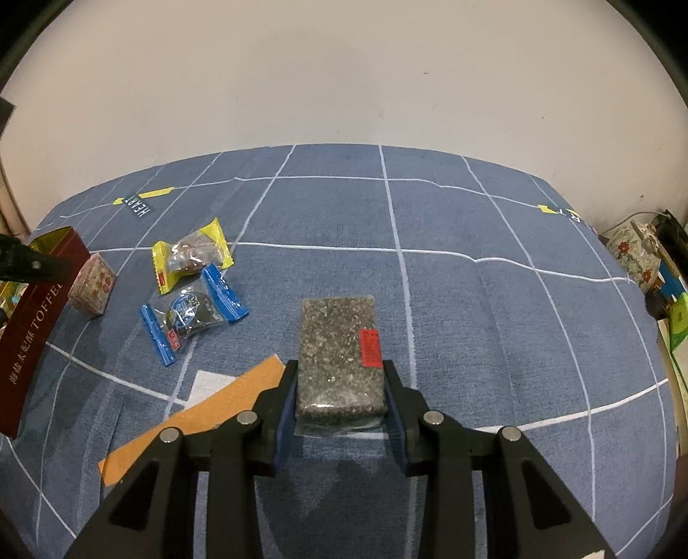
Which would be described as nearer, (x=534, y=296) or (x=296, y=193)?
(x=534, y=296)

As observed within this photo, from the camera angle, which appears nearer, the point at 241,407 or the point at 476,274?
the point at 241,407

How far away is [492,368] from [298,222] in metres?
0.178

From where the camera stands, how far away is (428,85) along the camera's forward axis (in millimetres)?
261

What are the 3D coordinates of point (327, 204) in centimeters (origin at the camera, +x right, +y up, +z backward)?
(-1.1, 8.5, -23.0)

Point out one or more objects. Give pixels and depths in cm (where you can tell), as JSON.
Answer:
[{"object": "dark seeded bar", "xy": [338, 357], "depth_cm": 10.5}, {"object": "orange paper strip", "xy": [193, 425], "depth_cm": 10.7}, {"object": "blue-wrapped snack", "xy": [193, 310], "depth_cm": 13.3}, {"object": "tin", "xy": [34, 326]}, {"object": "pink snack bar", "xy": [92, 285]}, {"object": "yellow-wrapped snack", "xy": [191, 255], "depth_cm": 16.4}]

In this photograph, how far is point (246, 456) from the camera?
6.2cm

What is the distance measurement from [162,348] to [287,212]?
153mm

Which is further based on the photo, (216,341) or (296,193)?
(296,193)

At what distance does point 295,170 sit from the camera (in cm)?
28.4

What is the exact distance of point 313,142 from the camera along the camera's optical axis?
34.7 centimetres

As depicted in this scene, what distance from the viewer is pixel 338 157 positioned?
0.308m

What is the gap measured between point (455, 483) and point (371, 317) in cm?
8.0

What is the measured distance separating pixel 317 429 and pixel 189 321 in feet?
0.294

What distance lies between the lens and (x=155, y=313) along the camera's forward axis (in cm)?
14.0

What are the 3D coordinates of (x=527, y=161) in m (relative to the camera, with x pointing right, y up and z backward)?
(0.307, 0.222, -0.307)

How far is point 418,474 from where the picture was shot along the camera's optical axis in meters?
0.064

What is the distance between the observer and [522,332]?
0.456ft
